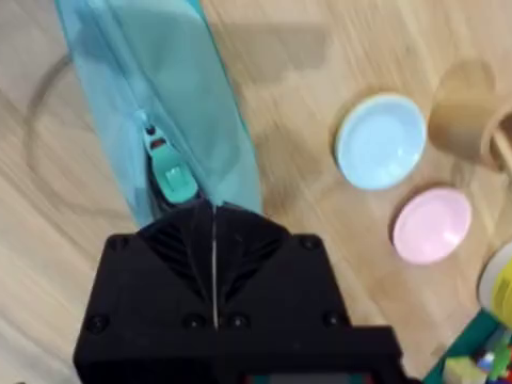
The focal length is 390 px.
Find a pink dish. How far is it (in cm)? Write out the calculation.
Pixel: (434, 219)
Edge pixels: (401, 256), (463, 194)
Size in pixels = sqrt((463 - 401)^2 + (256 - 194)^2) = 88 px
True size ≈ 7.9 cm
Distance = focal length * true size / size in pixels = 390 * 7.9 / 88 = 35.0 cm
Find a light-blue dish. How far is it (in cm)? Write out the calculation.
Pixel: (382, 134)
Edge pixels: (345, 176), (416, 105)
Size in pixels = sqrt((416 - 345)^2 + (176 - 105)^2) = 100 px
True size ≈ 7.9 cm
Distance = focal length * true size / size in pixels = 390 * 7.9 / 100 = 30.8 cm
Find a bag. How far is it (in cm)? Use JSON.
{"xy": [169, 124], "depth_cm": 20.7}
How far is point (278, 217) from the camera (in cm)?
34.4
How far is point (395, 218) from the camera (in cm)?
36.6
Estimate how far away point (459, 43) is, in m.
0.32
